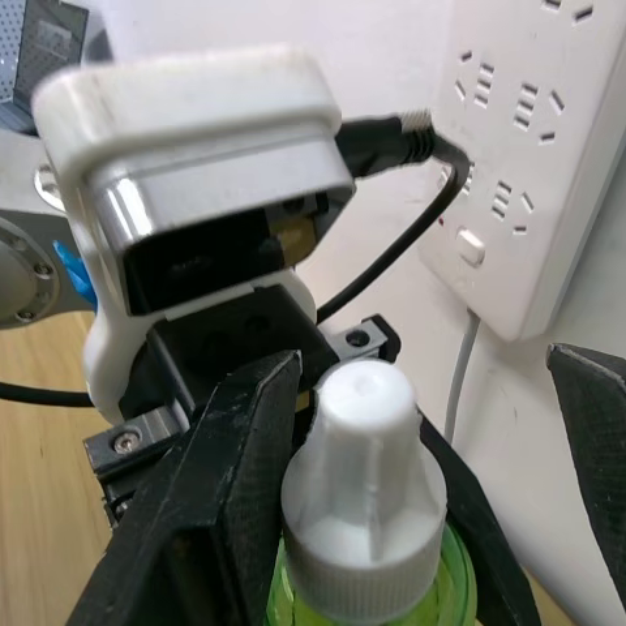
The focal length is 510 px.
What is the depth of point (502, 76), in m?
0.202
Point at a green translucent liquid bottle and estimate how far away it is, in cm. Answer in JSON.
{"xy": [449, 605], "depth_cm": 9.9}
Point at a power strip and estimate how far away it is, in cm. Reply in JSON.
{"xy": [547, 77], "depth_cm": 18.5}
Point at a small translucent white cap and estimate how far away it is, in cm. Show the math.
Pixel: (364, 492)
Endpoints: (282, 492), (445, 492)
Size in pixels = 445 - 282 = 163 px
True size: about 2.8 cm
Distance = focal length * true size / size in pixels = 510 * 2.8 / 163 = 8.8 cm
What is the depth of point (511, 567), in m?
0.107
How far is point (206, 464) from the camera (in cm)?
6.5
